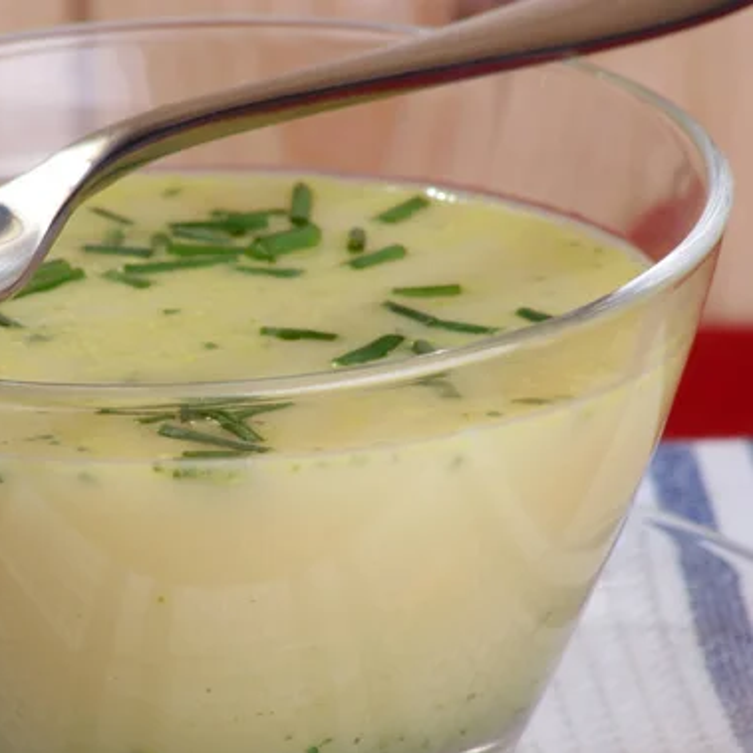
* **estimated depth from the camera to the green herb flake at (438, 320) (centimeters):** 32.3
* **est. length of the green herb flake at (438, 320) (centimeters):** 1.3
